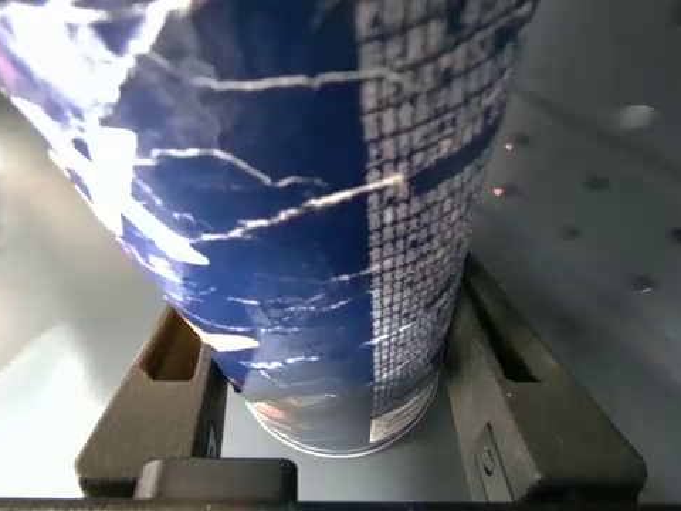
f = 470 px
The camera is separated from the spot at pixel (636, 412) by 14.2 cm.
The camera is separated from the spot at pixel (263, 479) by 6.5 cm.
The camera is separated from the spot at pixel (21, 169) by 23.3 cm.
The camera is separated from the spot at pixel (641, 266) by 14.1 cm.
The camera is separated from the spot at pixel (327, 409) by 9.2 cm.
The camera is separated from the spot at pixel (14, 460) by 15.5 cm.
